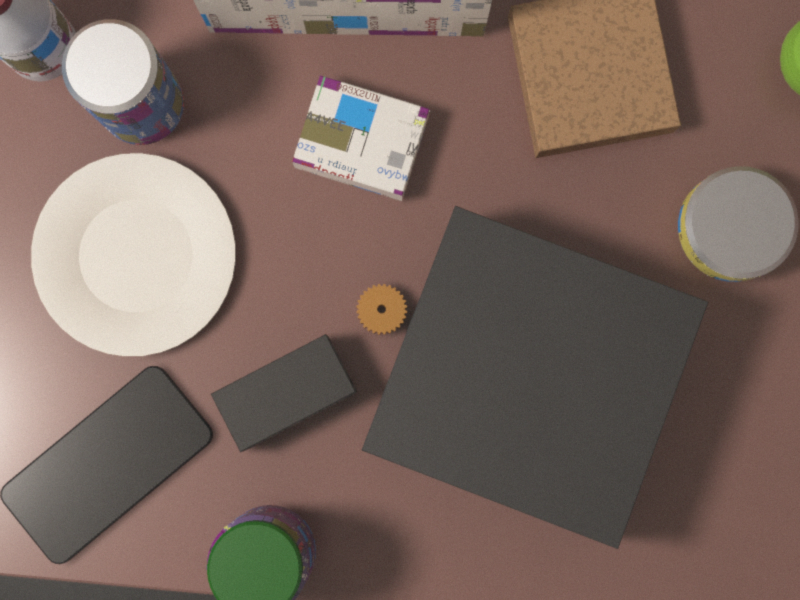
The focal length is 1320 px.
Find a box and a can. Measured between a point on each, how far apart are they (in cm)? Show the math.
Box: at (535, 377), depth ≈ 93.2 cm
Can: at (123, 81), depth ≈ 90.9 cm
Gap across the image ≈ 35.1 cm
Depth gap = 93.2 - 90.9 = 2.3 cm
Straight-line distance = √(gap across the image² + depth gap²) = √(35.1² + 2.3²) = 35.2 cm
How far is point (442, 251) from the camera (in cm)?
93.9
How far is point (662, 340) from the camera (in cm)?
93.4
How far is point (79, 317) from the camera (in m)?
1.007
